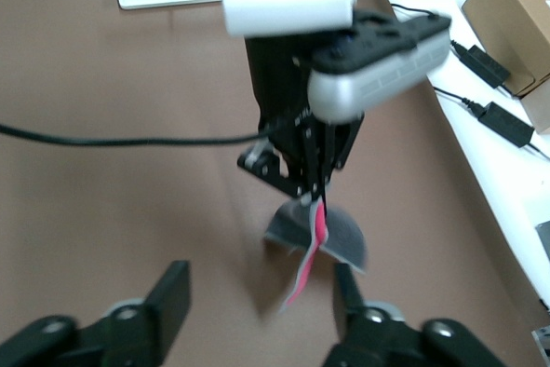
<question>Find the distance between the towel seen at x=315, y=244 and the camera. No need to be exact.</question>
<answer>379 mm</answer>
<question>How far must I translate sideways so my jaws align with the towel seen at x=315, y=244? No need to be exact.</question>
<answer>right by 42 mm</answer>
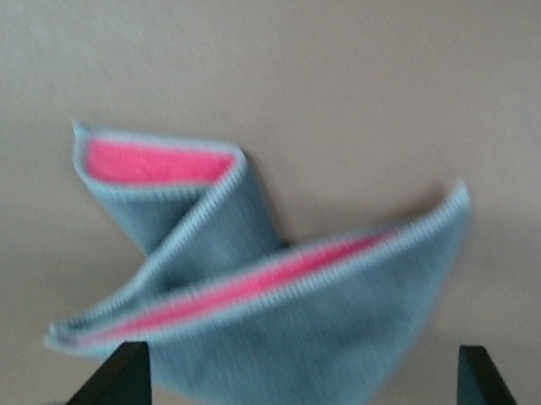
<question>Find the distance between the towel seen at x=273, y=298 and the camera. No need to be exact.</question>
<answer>243 mm</answer>
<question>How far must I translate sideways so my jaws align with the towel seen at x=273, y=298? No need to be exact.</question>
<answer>left by 21 mm</answer>
